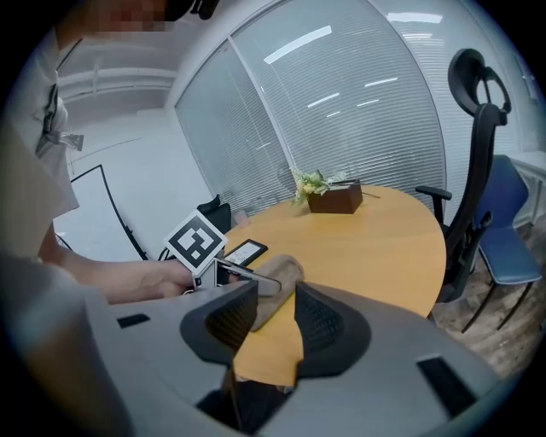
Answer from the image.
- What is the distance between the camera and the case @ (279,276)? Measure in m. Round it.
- about 0.23 metres
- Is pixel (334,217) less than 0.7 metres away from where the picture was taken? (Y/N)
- Y
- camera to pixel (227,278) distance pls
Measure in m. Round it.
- about 0.17 metres
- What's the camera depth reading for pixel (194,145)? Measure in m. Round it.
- about 1.24 metres
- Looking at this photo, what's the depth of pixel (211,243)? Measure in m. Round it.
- about 0.16 metres
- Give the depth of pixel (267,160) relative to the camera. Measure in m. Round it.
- about 1.01 metres
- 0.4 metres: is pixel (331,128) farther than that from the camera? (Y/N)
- Y
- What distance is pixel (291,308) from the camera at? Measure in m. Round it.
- about 0.21 metres
